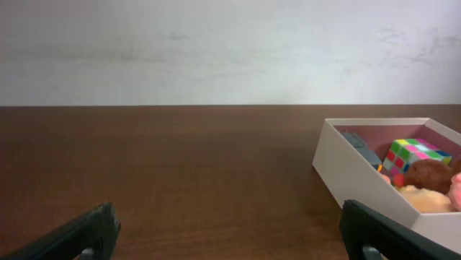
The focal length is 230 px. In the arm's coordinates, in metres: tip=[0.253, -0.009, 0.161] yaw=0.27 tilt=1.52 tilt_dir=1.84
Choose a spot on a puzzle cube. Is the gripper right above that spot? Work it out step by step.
Puzzle cube: pixel (410, 150)
Spot straight below the gripper: below the picture
Error right in the picture ~ 0.292 m
Error up in the picture ~ 0.242 m
Picture right, in the arm's axes = (cos(yaw), sin(yaw)) = (cos(0.27), sin(0.27)) = (0.964, 0.267)
Picture up, in the arm's axes = (-sin(yaw), cos(yaw)) = (-0.267, 0.964)
Move = error right * picture right + error up * picture up = 0.292 * (0.964, 0.267) + 0.242 * (-0.267, 0.964) = (0.217, 0.311) m
Target = tip + move = (0.253, -0.009) + (0.217, 0.311) = (0.470, 0.302) m
Length of the move = sqrt(0.217**2 + 0.311**2) = 0.379 m
Lined up (within 0.02 m)? 0.379 >= 0.02, so no
